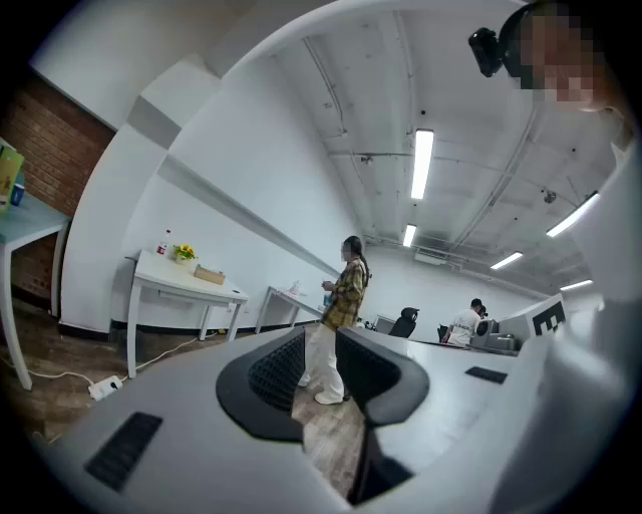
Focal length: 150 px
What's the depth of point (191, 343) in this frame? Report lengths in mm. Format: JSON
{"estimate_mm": 1113}

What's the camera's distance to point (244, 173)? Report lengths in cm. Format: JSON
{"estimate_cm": 124.7}

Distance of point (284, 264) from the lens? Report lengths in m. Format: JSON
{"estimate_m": 2.275}

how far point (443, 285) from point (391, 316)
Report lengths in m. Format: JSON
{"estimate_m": 1.987}

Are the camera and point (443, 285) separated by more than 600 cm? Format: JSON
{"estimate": false}

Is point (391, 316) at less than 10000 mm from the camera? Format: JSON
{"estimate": true}

